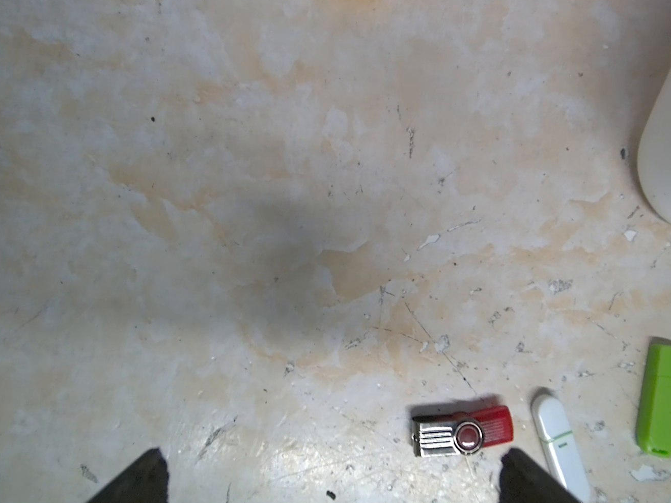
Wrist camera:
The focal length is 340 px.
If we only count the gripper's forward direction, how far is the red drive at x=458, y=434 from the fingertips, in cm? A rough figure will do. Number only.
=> 6
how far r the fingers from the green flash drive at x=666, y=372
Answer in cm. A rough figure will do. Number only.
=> 20
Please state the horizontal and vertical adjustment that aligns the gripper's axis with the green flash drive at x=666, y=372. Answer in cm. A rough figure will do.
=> 18 to the right and 5 down
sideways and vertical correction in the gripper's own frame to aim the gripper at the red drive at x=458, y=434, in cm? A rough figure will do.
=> 6 to the right and 7 down
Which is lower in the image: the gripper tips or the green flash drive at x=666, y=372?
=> the gripper tips
